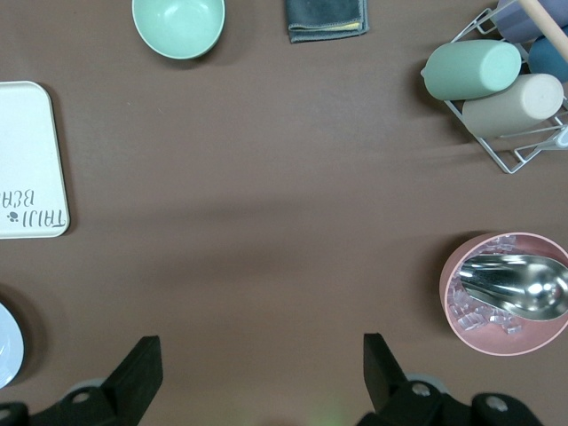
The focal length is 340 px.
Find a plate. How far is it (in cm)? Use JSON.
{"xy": [34, 212], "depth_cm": 61.0}
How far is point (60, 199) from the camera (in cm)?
60.2
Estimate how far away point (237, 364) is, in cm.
65.1
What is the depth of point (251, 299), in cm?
62.5
